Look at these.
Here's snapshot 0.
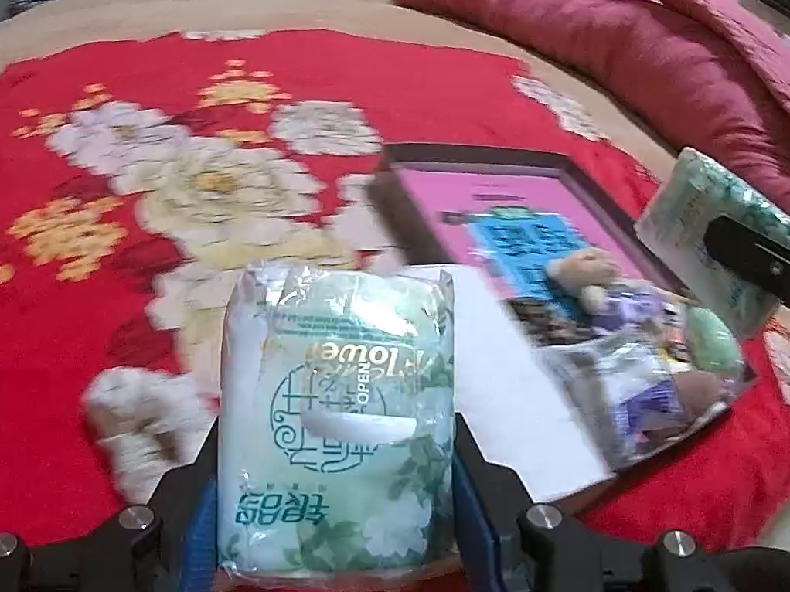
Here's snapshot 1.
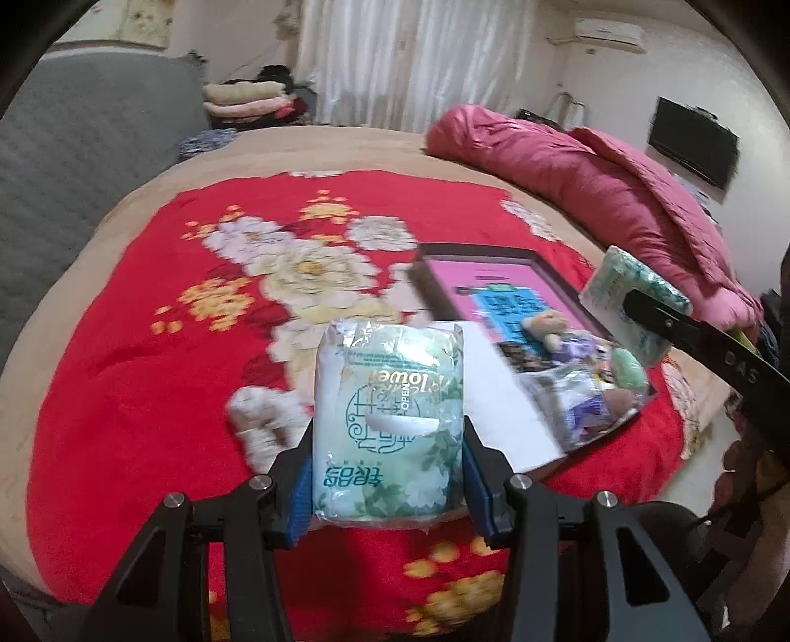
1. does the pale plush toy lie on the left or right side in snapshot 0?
Left
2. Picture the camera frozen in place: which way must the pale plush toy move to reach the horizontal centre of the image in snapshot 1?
Right
